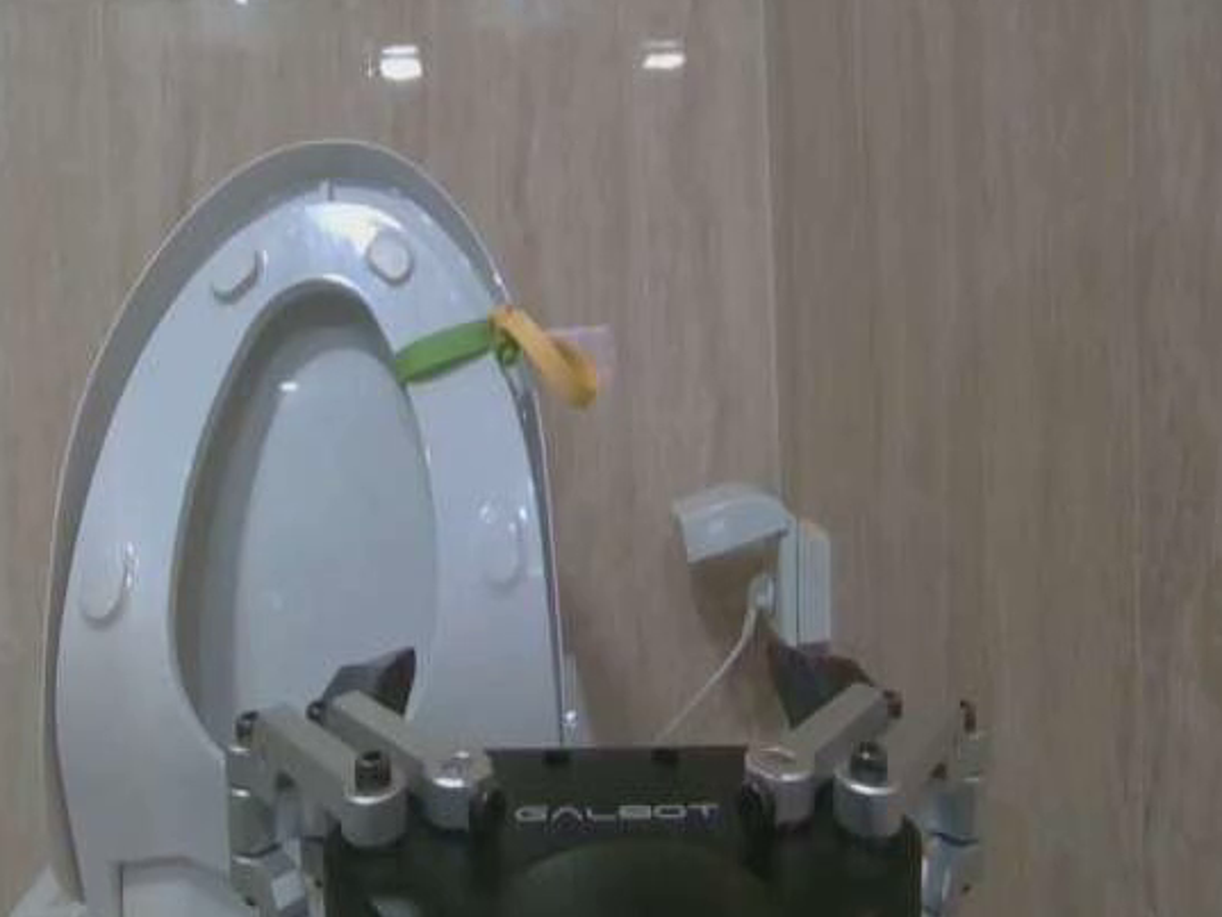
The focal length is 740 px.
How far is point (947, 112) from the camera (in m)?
0.541
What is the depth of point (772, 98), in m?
0.902
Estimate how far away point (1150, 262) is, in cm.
37.0
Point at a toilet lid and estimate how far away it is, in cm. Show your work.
Pixel: (278, 517)
Edges: (54, 535), (544, 491)
Size in pixels = sqrt((544 - 54)^2 + (535 - 491)^2) = 492 px
Real size ≈ 37.7 cm
Distance = focal length * real size / size in pixels = 740 * 37.7 / 492 = 56.7 cm
